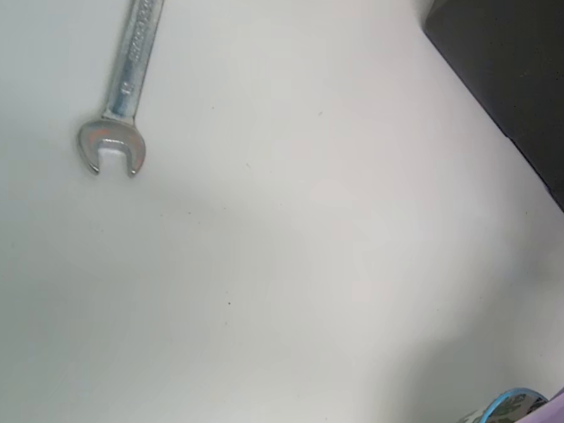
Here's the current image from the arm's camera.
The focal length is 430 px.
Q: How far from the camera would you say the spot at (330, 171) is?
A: Its depth is about 27 cm.
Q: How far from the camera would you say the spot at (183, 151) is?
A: Its depth is about 22 cm.
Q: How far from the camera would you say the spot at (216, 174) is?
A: Its depth is about 23 cm.
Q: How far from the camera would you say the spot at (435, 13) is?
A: Its depth is about 35 cm.
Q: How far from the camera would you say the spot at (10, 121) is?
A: Its depth is about 19 cm.
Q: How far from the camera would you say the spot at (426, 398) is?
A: Its depth is about 25 cm.
